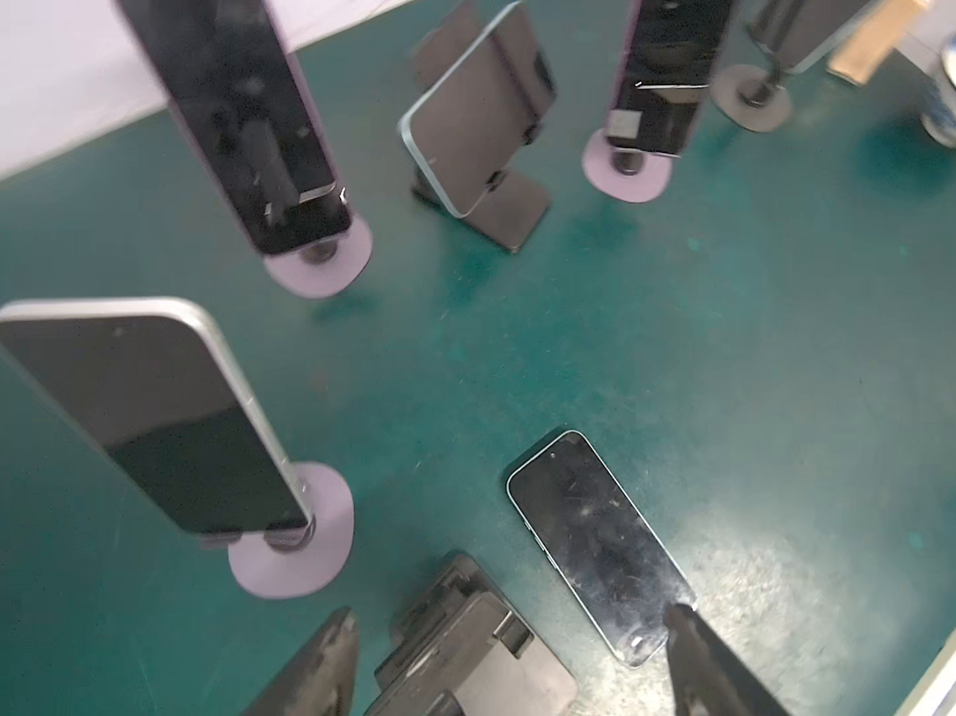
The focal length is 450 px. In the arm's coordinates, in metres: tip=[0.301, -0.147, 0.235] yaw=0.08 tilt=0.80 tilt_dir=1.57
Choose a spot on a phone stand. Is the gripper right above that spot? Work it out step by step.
Phone stand: pixel (631, 174)
Spot straight below the gripper: (488, 590)
Offset right in the image ≈ 0.137 m
Offset up in the image ≈ 0.329 m
Image right, in the arm's axes = (cos(yaw), sin(yaw)) = (cos(0.08), sin(0.08)) = (0.997, 0.080)
Image up, in the arm's axes = (-sin(yaw), cos(yaw)) = (-0.080, 0.997)
Move = offset right × image right + offset up × image up = 0.137 × (0.997, 0.080) + 0.329 × (-0.080, 0.997) = (0.110, 0.339) m
Goal = tip + move = (0.301, -0.147) + (0.110, 0.339) = (0.411, 0.192) m
Length of the move = √(0.110² + 0.339²) = 0.356 m
Lined up (within 0.02 m)? 0.356 ≥ 0.02, so no
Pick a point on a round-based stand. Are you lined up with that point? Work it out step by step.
Round-based stand: pixel (317, 271)
Spot straight below the gripper: (488, 590)
Offset right in the image ≈ -0.139 m
Offset up in the image ≈ 0.220 m
Image right, in the arm's axes = (cos(yaw), sin(yaw)) = (cos(0.08), sin(0.08)) = (0.997, 0.080)
Image up, in the arm's axes = (-sin(yaw), cos(yaw)) = (-0.080, 0.997)
Move = offset right × image right + offset up × image up = -0.139 × (0.997, 0.080) + 0.220 × (-0.080, 0.997) = (-0.156, 0.208) m
Goal = tip + move = (0.301, -0.147) + (-0.156, 0.208) = (0.145, 0.061) m
Length of the move = √((-0.156)² + 0.208²) = 0.260 m
Lined up (within 0.02 m)? 0.260 ≥ 0.02, so no
